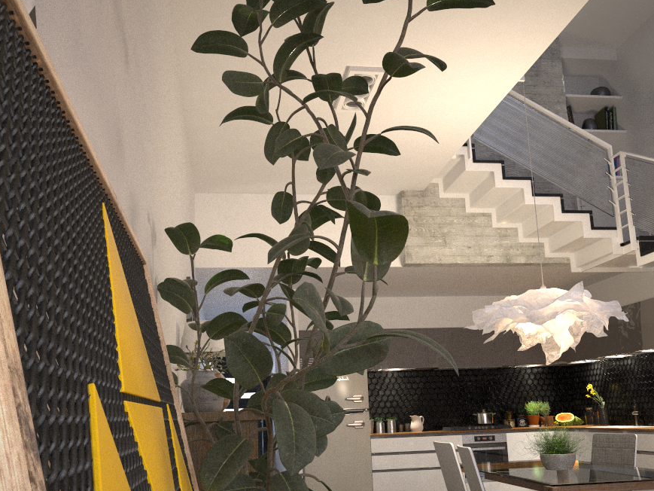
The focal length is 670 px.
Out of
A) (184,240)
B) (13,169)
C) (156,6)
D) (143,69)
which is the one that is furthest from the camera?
(156,6)

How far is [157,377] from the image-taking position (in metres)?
1.46

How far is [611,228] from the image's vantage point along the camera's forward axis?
264 inches

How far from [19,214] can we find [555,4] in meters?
4.24

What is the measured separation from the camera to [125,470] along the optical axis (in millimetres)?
736

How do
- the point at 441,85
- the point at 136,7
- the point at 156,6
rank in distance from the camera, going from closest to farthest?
the point at 136,7 < the point at 156,6 < the point at 441,85

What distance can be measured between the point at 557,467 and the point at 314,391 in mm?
3988

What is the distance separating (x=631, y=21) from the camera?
7930 mm

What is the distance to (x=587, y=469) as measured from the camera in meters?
4.43

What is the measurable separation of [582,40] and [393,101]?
411cm

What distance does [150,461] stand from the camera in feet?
3.11

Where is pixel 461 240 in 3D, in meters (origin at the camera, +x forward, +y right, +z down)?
(7.36, 1.48, -0.05)

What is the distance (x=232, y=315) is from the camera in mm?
2732

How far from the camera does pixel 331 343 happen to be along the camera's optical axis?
1.54 m

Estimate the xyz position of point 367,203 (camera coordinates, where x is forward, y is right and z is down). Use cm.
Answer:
(211, 13, -13)

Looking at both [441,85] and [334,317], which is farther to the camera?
[441,85]

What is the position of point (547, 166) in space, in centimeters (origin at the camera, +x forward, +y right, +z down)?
(673, 219, -78)

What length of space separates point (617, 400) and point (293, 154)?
720cm

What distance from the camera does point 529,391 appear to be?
9161 mm

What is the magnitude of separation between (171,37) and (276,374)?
2845mm

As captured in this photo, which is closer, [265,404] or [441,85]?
[265,404]

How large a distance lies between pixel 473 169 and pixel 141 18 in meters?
4.66
